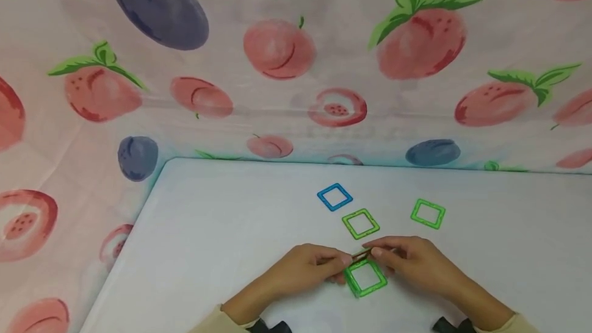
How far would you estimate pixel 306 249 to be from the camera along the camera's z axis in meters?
0.455

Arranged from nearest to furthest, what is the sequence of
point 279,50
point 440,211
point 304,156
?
point 279,50 → point 440,211 → point 304,156

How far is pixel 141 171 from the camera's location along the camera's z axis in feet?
1.988

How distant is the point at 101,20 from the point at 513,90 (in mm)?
563

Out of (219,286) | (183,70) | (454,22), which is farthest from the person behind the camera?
(219,286)

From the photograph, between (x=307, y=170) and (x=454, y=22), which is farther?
(x=307, y=170)

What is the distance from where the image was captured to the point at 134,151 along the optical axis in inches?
22.85

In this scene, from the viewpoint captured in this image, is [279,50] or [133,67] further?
[133,67]

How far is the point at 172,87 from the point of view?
47.5 cm

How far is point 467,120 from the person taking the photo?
0.473 metres

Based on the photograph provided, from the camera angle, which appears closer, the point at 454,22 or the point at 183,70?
the point at 454,22

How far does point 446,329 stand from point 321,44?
0.469 metres

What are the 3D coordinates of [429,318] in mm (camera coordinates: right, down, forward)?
(202, 255, 435)

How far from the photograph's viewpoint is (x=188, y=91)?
18.88 inches

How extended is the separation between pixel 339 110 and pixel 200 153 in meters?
0.345

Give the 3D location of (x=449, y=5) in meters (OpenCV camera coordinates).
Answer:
(0.169, -0.197, 0.315)

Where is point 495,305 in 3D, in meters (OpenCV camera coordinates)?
(0.251, 0.194, 0.358)

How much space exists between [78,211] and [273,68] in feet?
1.251

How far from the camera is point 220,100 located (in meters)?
0.480

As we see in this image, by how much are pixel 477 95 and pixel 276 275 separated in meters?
0.415

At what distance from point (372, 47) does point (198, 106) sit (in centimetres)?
30.0

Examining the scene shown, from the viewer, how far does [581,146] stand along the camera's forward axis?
0.517 metres

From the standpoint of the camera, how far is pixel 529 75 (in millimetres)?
380
